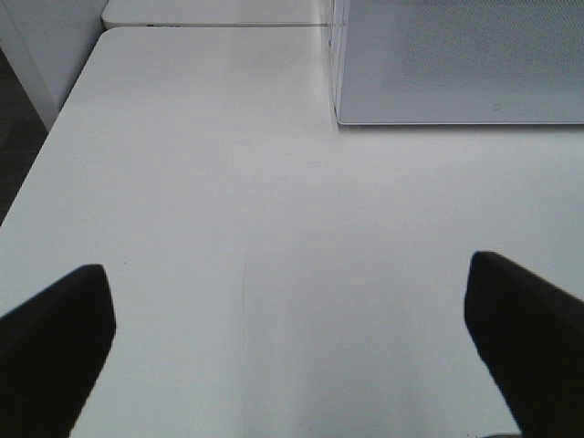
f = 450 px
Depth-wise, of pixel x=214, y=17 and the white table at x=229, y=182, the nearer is the white table at x=229, y=182.
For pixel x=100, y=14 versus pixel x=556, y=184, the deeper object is pixel x=100, y=14.
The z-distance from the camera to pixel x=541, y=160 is 50.7 centimeters.
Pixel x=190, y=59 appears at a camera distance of 65.1 centimeters.
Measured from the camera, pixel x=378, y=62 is 45.6 centimeters away.
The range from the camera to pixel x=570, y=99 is 50.0 centimeters.
